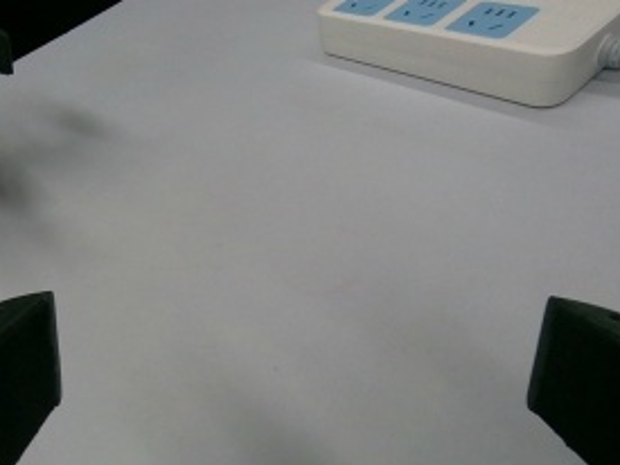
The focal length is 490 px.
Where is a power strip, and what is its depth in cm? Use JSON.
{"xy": [512, 50], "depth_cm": 23.3}
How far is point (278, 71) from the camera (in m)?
0.343
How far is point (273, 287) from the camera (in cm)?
21.4
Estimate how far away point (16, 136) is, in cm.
39.7
